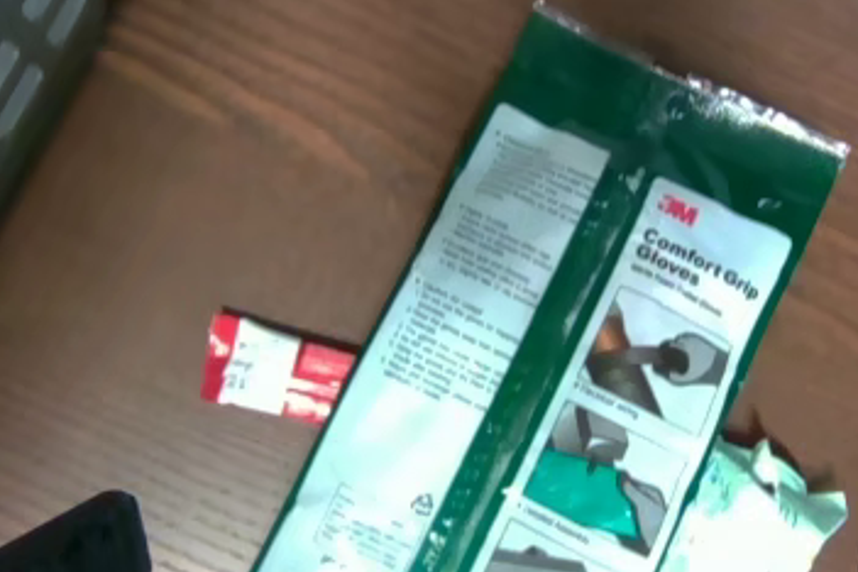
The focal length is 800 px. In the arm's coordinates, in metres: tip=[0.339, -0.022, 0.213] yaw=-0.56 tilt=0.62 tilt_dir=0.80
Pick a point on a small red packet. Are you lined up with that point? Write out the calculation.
Small red packet: pixel (279, 370)
Where the gripper would land if it went straight down: (415, 432)
Gap right in the picture ~ -0.052 m
Gap up in the picture ~ 0.023 m
Picture right, in the arm's axes = (cos(yaw), sin(yaw)) = (cos(-0.56), sin(-0.56)) = (0.847, -0.531)
Picture up, in the arm's axes = (-sin(yaw), cos(yaw)) = (0.531, 0.847)
Move = gap right * picture right + gap up * picture up = -0.052 * (0.847, -0.531) + 0.023 * (0.531, 0.847) = (-0.032, 0.047) m
Goal = tip + move = (0.339, -0.022) + (-0.032, 0.047) = (0.307, 0.025) m
Length of the move = sqrt((-0.032)**2 + 0.047**2) = 0.057 m
Lined up (within 0.02 m)? 0.057 >= 0.02, so no
